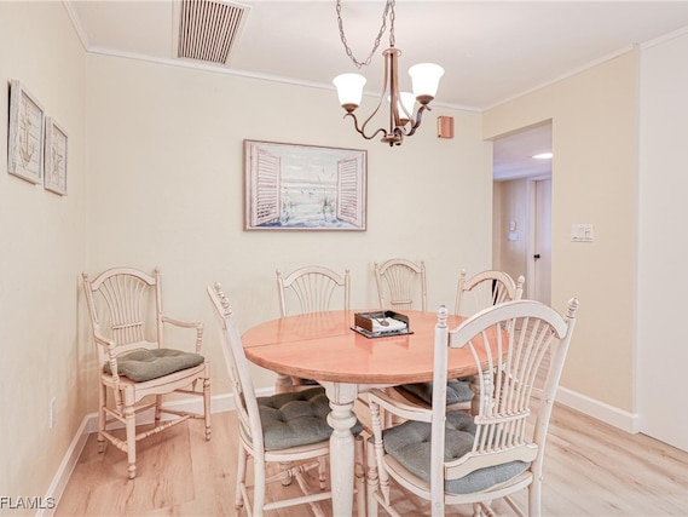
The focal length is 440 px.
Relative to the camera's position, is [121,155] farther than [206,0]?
Yes

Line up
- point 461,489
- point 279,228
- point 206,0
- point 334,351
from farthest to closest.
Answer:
point 279,228
point 206,0
point 334,351
point 461,489

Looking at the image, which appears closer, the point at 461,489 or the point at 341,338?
the point at 461,489

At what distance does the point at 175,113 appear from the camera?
288 cm

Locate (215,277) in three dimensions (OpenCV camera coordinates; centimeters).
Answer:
(-87, 13, 301)

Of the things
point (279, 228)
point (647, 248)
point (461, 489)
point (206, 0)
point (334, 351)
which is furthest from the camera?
point (279, 228)

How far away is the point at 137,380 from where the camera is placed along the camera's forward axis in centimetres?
224

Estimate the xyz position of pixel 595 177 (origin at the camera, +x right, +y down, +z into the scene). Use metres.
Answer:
(1.66, -0.53, 2.84)

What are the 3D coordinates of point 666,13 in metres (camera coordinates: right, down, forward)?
(1.66, -1.25, 2.20)

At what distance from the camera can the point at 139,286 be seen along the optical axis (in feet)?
9.18

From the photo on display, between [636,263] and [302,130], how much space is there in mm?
2362

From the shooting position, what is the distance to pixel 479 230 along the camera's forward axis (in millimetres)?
3848

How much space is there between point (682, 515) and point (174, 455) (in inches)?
95.6

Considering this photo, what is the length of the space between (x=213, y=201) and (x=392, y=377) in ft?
6.73

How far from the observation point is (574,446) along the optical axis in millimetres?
2447

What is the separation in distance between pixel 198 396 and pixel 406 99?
226 centimetres

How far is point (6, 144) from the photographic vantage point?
1463mm

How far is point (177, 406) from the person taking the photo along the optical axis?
293 cm

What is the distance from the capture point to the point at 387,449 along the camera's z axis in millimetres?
1495

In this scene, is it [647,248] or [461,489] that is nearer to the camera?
[461,489]

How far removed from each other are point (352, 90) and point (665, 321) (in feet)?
7.18

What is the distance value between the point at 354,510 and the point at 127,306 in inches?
70.4

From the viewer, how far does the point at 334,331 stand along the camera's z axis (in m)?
2.05
